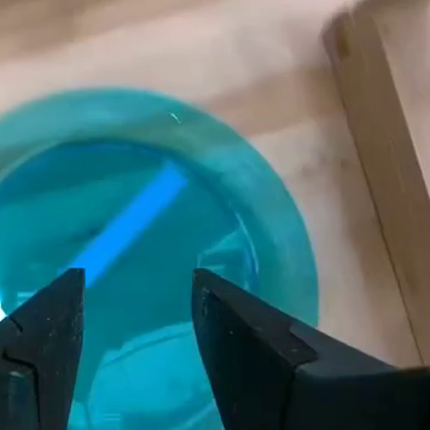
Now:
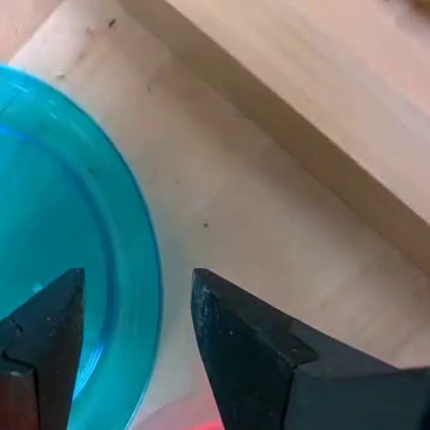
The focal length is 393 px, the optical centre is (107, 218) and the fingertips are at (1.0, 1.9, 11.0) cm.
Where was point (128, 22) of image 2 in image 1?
[356, 168]
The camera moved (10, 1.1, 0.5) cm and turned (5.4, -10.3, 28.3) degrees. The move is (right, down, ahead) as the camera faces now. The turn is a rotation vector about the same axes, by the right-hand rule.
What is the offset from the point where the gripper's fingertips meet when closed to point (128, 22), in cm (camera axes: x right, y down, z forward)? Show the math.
Match in image 1: (356, 168)
Lens distortion: small
Without the rotation = (356, 168) rotated by (-5.4, 10.3, -28.3) degrees = (405, 58)
Shift in x = 405 - 128 = 277 px
Pixels from centre = 405 - 107 = 298 px
Depth = (focal length * move right - pixels from centre * move ahead) / shift = (393 * 10 - 298 * 0.5) / 277 = (3930 - 149) / 277 = 3781 / 277 = 13.6 cm
Right of the camera = (x - centre x) * depth / focal length = (128 - 107) * 13.6 / 393 = 0.7 cm
Down from the camera = (y - centre y) * depth / focal length = (22 - 218) * 13.6 / 393 = -6.8 cm
Offset = (right, down, depth) - fingertips = (0.7, -6.8, 13.6) - (1.0, 1.9, 11.0) = (-0.3, -8.7, 2.6) cm
Would closing now pinch that exact spot? no
